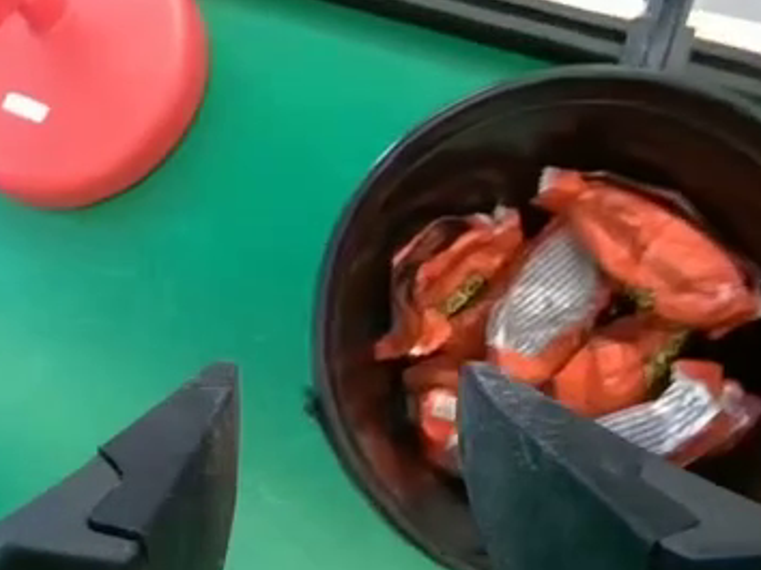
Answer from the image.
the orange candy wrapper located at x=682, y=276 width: 2.8 cm
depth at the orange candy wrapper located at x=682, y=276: 22.5 cm
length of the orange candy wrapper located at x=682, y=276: 7.6 cm
